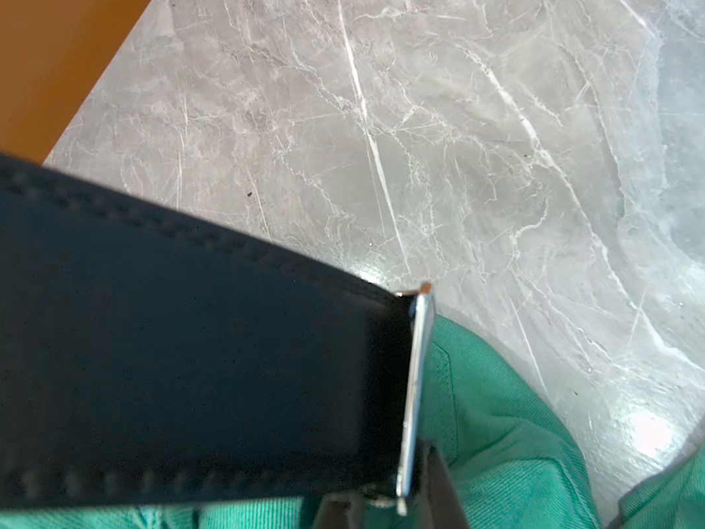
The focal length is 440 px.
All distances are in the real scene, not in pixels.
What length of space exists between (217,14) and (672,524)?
60.7 cm

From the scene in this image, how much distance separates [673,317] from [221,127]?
435 millimetres

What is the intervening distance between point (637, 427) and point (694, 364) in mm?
51

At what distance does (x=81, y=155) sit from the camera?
21.70 inches

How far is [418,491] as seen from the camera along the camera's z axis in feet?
0.29

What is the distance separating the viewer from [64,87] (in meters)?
0.60

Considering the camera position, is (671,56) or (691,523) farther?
(671,56)

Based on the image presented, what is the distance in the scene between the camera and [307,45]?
460 millimetres

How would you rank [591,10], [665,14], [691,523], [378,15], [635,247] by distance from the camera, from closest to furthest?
[691,523] → [635,247] → [665,14] → [591,10] → [378,15]

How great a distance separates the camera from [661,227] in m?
0.28

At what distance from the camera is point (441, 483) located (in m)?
0.08

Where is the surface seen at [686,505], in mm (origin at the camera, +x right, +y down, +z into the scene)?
(173, 115, 226)

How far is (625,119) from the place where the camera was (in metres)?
0.31

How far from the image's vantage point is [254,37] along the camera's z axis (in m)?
0.49

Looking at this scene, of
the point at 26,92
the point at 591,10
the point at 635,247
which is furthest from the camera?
the point at 26,92

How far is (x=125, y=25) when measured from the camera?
62.5cm

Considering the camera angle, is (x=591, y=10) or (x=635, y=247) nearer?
(x=635, y=247)

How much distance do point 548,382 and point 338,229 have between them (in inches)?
7.82

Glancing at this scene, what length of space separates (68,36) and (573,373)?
67.8cm

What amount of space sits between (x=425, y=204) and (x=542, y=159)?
9.8 centimetres

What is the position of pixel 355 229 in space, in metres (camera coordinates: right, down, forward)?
(0.004, -0.030, 0.379)

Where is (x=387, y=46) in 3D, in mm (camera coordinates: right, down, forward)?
(35, -201, 417)

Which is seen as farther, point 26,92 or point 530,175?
point 26,92
